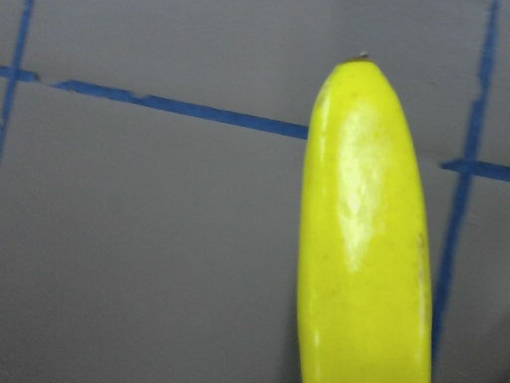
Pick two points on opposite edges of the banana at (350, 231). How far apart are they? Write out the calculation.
Actual size ≈ 4.1 cm
Edge pixels: (300, 231), (426, 231)
Apparent size = 426 - 300 = 126 px
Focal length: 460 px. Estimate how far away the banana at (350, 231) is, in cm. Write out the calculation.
Depth = focal length × actual size / apparent size = 460 × 4.1 / 126 = 15.0 cm
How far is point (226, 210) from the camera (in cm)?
35.9
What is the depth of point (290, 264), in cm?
34.4
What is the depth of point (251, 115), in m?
0.359
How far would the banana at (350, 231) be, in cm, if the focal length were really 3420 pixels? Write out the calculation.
Depth = focal length × actual size / apparent size = 3420 × 4.1 / 126 = 111.3 cm
